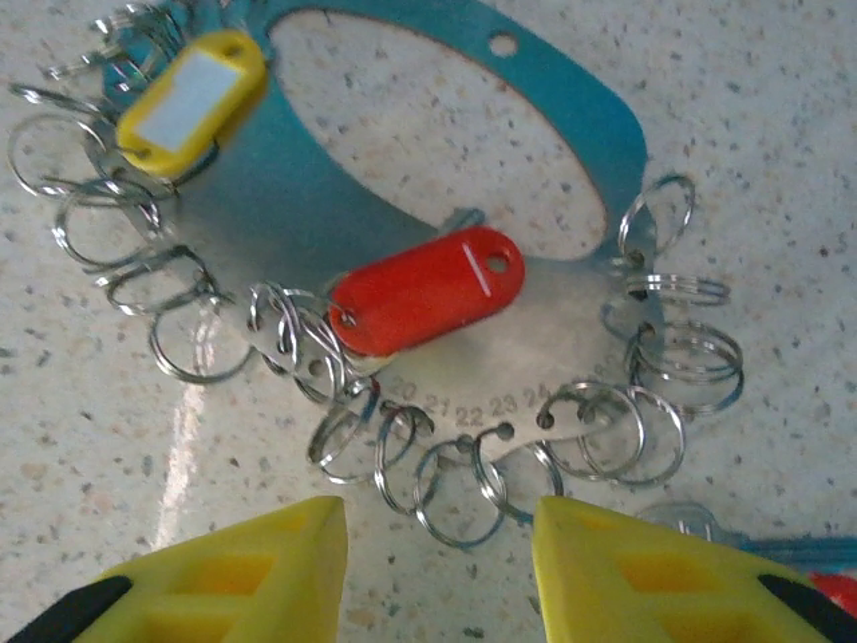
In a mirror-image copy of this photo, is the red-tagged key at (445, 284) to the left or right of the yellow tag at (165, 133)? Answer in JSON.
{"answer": "left"}

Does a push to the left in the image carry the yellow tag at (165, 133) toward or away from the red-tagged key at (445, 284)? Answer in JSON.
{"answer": "away from"}

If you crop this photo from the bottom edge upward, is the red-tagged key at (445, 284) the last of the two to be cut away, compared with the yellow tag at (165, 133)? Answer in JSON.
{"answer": "no"}

